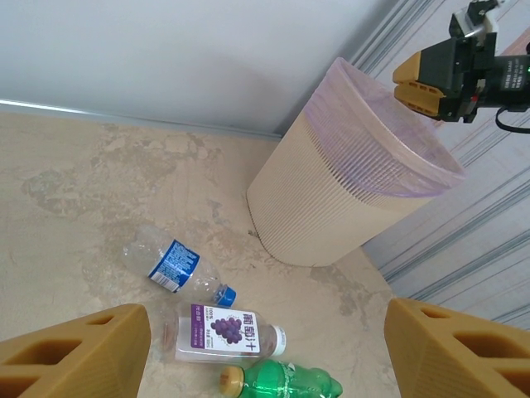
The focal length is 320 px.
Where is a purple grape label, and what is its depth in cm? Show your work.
Position in the image: (197, 310)
Opposite edges: (197, 304), (197, 347)
Size in the image = 347 − 304 = 43 px
Real size ≈ 5.0 cm
Depth = focal length × real size / size in the image = 320 × 5.0 / 43 = 37.2 cm
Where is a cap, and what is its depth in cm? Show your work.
Position in the image: (233, 375)
Opposite edges: (219, 382), (243, 382)
Size in the image = 243 − 219 = 24 px
Real size ≈ 2.8 cm
Depth = focal length × real size / size in the image = 320 × 2.8 / 24 = 37.3 cm
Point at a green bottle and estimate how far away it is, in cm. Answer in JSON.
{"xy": [271, 379], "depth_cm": 37.0}
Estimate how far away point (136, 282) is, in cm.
41.2
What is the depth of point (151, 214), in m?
0.496
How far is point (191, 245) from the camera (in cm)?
50.1
